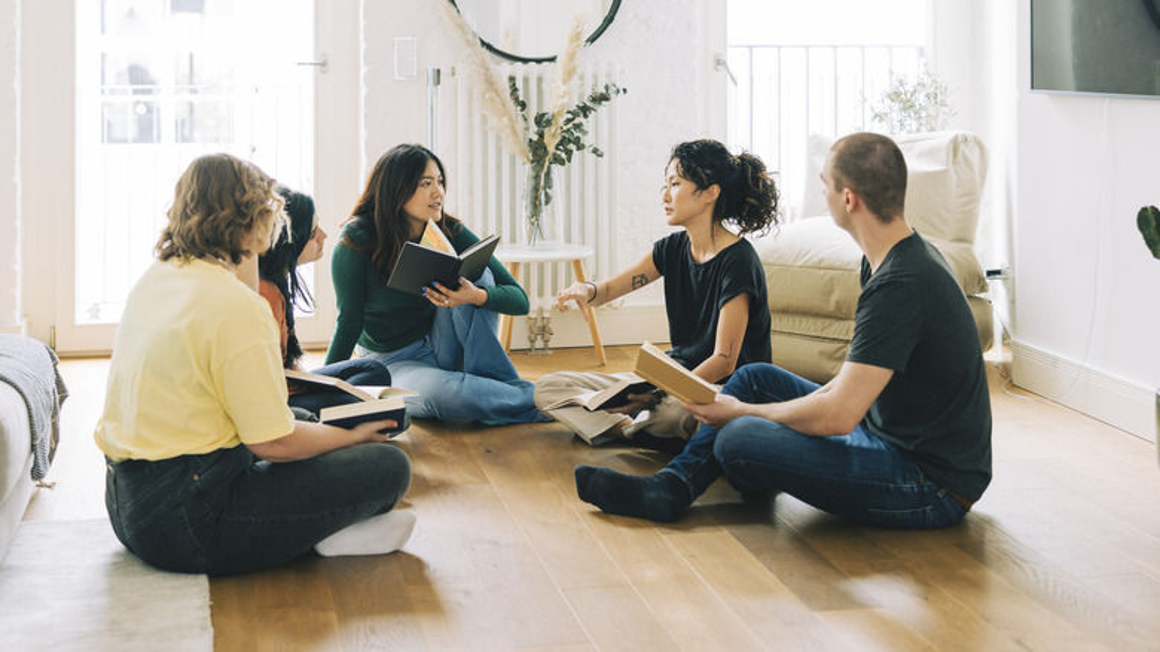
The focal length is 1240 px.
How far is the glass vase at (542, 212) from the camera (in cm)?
492.2
